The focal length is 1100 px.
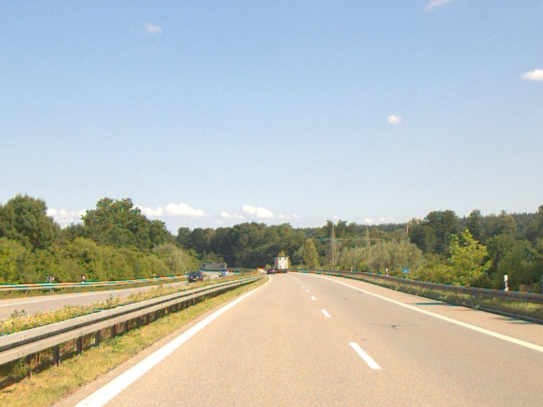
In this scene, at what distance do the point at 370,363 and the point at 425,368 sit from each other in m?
1.02

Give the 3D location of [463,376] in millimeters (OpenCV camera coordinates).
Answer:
(2756, 2371, 15606)

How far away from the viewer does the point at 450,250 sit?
7949 centimetres

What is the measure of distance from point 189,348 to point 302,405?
28.1 ft

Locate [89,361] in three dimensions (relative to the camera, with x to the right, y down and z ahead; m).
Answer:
(-2.88, 2.39, 17.34)

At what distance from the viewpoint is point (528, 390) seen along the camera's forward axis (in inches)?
545

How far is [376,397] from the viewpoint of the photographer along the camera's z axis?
42.9 ft

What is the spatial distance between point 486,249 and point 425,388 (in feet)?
175

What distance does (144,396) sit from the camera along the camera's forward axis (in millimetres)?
12932

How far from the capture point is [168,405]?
12.1 m

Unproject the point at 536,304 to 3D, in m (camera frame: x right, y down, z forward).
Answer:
(8.88, 3.20, 36.39)

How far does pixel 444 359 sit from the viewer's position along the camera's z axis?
18.5m

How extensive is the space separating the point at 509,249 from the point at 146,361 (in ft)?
130

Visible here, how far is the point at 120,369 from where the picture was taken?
16243 mm

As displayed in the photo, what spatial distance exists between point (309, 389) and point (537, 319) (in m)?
19.6

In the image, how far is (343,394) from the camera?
43.7ft

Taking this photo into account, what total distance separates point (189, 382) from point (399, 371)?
353cm

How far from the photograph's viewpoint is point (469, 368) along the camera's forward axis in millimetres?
16904
